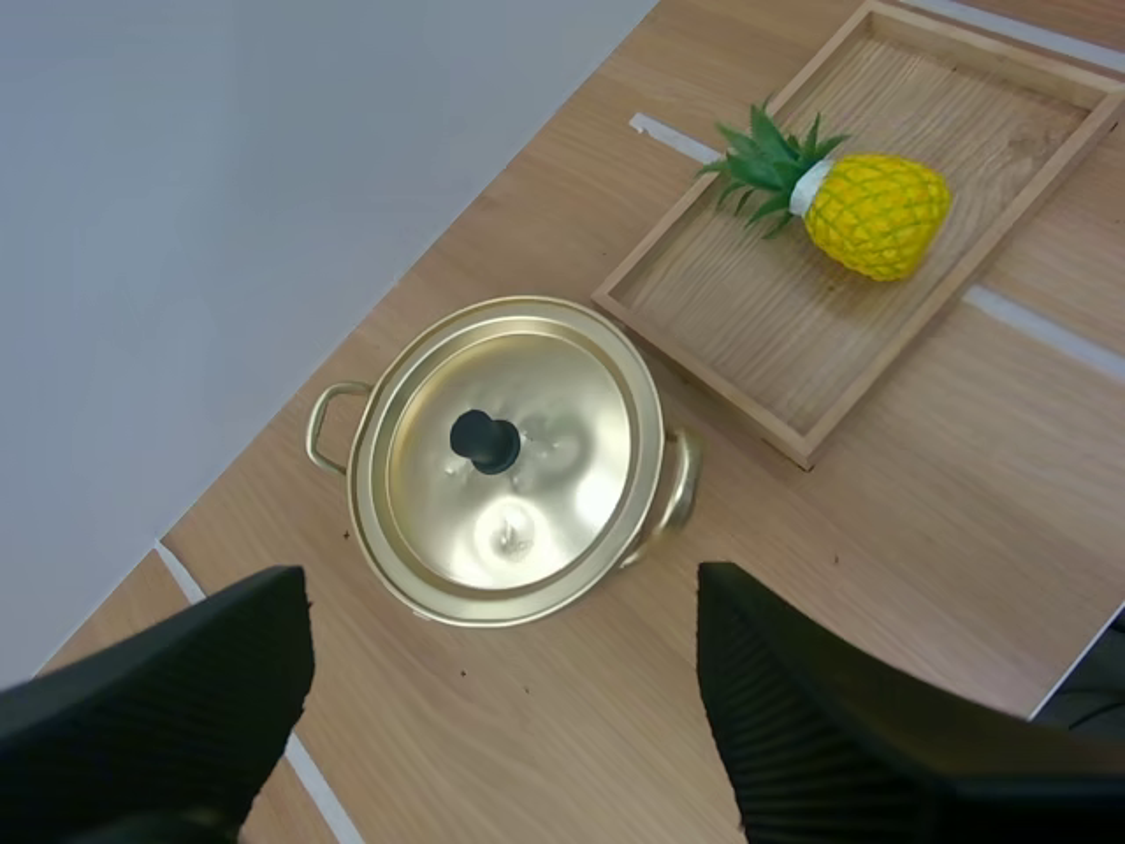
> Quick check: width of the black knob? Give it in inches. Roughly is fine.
1
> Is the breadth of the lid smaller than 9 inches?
yes
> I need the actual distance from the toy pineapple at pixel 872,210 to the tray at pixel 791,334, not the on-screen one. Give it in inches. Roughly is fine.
3
